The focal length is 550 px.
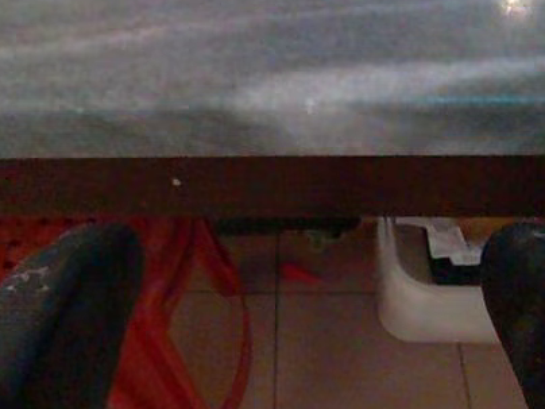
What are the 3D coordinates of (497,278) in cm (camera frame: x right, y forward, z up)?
(4.0, 9.6, -1.3)

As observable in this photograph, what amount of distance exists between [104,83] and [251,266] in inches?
31.48

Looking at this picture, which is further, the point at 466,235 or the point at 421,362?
the point at 421,362

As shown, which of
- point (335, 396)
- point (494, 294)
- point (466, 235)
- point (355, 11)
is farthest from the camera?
point (335, 396)

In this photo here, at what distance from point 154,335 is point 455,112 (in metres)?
0.369

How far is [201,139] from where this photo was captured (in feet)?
0.374

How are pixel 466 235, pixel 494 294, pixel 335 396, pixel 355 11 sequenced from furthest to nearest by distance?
pixel 335 396
pixel 466 235
pixel 355 11
pixel 494 294

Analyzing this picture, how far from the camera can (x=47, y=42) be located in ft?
0.405

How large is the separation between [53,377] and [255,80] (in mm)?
71

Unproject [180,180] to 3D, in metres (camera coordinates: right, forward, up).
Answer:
(-0.020, 0.122, 0.005)

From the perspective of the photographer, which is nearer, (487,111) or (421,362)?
(487,111)

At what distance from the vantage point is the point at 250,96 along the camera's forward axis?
11.2cm

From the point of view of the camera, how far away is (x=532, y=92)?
109mm

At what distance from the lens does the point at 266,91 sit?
112 millimetres

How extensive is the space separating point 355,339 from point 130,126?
779 millimetres

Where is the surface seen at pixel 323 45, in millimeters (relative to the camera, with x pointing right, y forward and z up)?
(11, 119, 34)

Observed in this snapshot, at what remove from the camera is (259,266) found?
0.905 m

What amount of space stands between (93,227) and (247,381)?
2.467ft

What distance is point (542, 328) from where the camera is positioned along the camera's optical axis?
80 millimetres

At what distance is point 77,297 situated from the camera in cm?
7.2

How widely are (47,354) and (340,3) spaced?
9.9cm

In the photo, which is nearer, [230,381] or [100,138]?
[100,138]

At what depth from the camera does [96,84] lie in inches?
4.54
